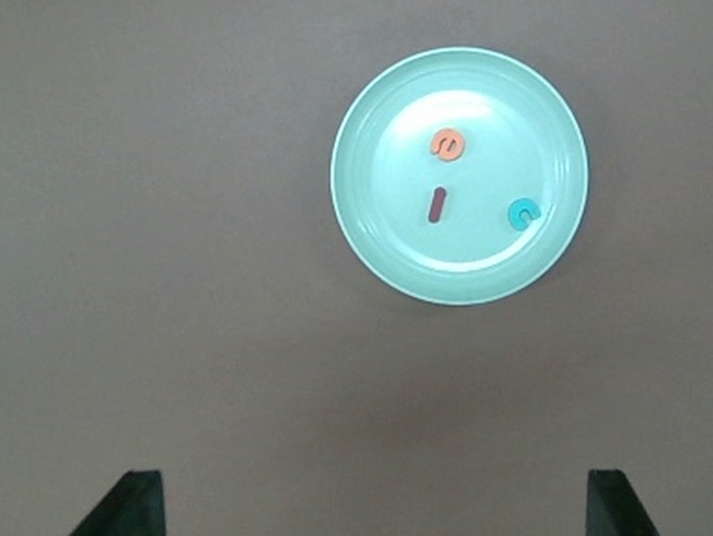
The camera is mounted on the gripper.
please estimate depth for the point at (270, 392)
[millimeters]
610 millimeters.
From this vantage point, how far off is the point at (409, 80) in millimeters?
543 millimeters.
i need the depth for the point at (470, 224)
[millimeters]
564 millimeters.
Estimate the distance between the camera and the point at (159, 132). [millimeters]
585 millimeters.
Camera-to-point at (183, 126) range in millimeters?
582 millimeters.
